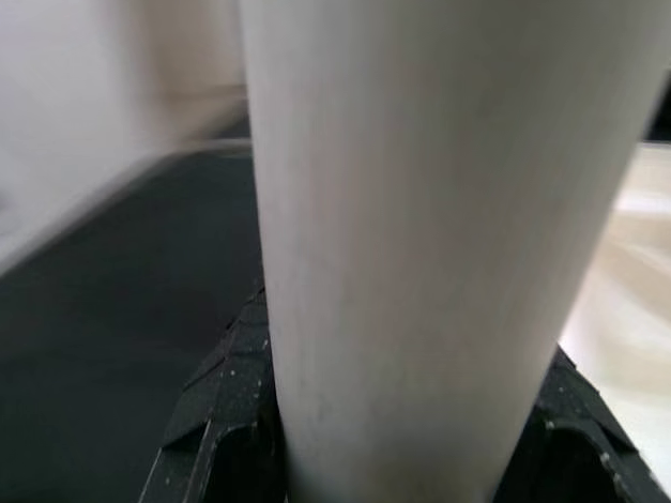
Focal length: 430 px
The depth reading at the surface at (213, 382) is 6.3 cm.
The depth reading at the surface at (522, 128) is 4.5 cm.
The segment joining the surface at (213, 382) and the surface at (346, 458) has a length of 2.1 cm.
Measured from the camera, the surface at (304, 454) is 6.0 cm away.
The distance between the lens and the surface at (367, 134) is 4.7 cm.
